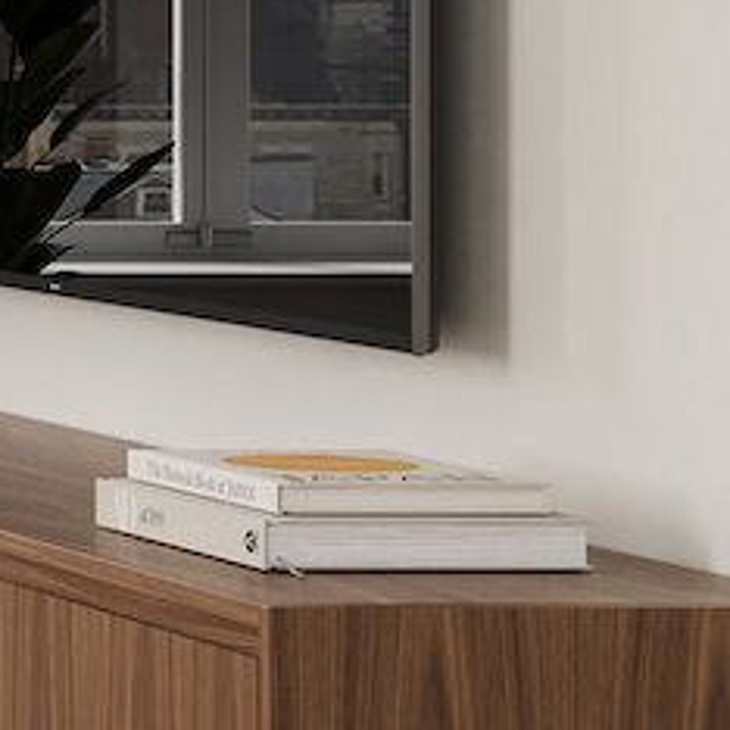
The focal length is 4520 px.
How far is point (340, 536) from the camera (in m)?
3.514
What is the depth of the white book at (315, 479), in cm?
355.8
